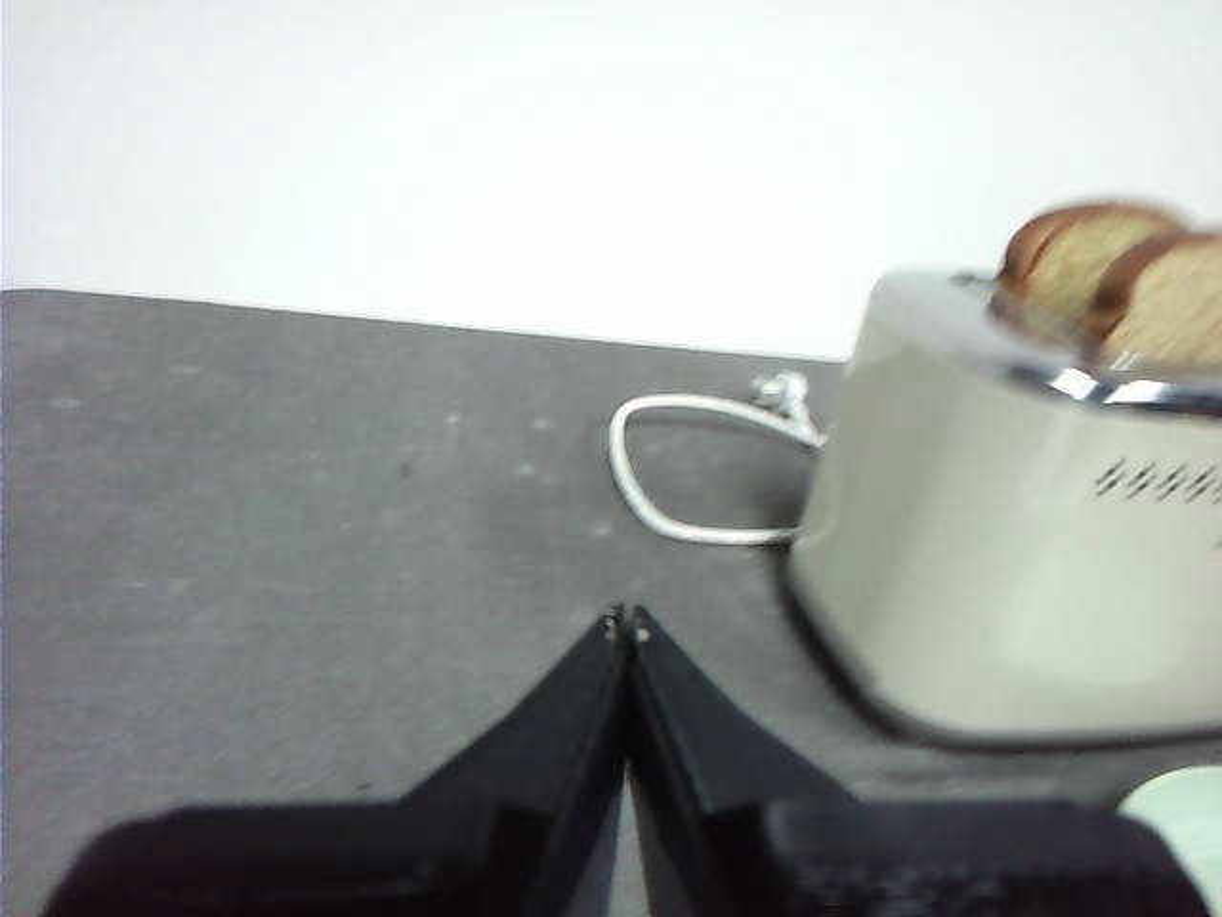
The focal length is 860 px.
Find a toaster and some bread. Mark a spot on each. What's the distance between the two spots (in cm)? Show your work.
Toaster: at (1007, 549), depth ≈ 33.8 cm
Bread: at (1058, 256), depth ≈ 39.5 cm
Gap in the image plane ≈ 13.6 cm
Depth gap = 39.5 - 33.8 = 5.7 cm
Straight-line distance = √(gap in the image plane² + depth gap²) = √(13.6² + 5.7²) = 14.7 cm
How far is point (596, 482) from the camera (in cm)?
57.1
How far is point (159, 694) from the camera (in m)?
0.351
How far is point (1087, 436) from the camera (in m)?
0.312
